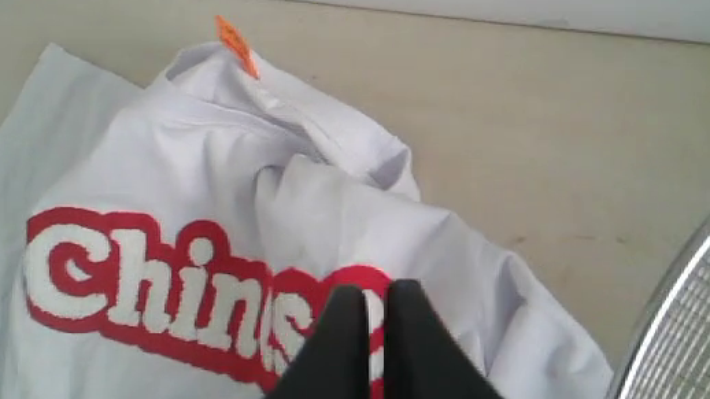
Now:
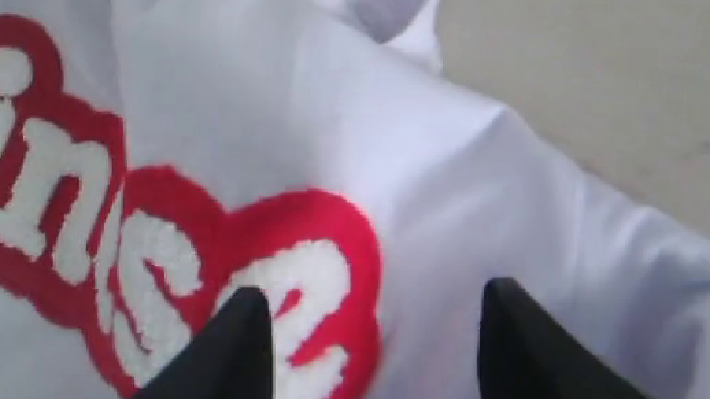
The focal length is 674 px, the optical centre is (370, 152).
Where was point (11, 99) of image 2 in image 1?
[204, 266]
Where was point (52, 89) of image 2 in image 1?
[225, 255]
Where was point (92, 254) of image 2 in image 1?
[257, 338]
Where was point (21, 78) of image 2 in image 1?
[208, 253]
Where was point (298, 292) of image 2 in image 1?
hidden
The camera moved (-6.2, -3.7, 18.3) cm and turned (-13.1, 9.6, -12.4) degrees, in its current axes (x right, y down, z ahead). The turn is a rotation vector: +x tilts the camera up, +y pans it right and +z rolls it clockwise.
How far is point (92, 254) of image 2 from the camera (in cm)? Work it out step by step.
Same point in image 1: (257, 338)
Lens distortion: small
With the camera's turn undone = (257, 338) rotated by (13.1, -9.6, 12.4) degrees = (121, 144)
Parallax in y = 144 - 254 = -110 px
Pixels from centre = 144 - 152 = -8 px
Depth = (focal length × move down - pixels from centre × move ahead) / parallax = (674 × (-3.7) - (-8) × 18.3) / (-110) = (-2493.8 - (-146.4)) / (-110) = -2347.4 / (-110) = 21.3 cm
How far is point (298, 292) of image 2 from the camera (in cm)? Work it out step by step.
Same point in image 1: hidden, so can't triangulate
Depth by eye ≈ 16.1 cm
